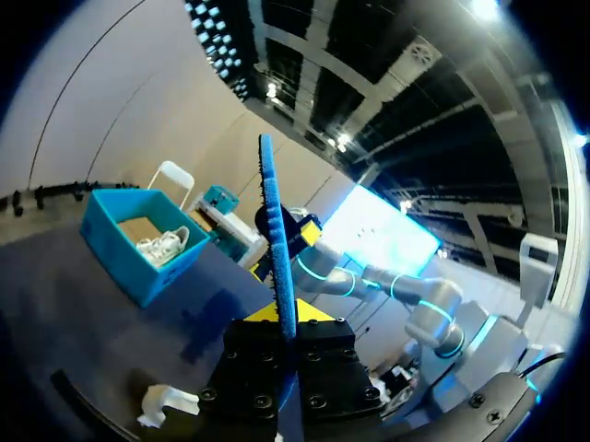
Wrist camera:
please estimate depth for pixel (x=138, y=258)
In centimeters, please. 32.3 centimeters
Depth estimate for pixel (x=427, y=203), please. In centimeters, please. 532.8 centimeters
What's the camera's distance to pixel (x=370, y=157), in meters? 5.879 meters
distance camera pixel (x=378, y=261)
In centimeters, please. 162.1 centimeters
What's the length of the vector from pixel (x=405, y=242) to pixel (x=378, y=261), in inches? 11.7 inches
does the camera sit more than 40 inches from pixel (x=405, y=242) yes
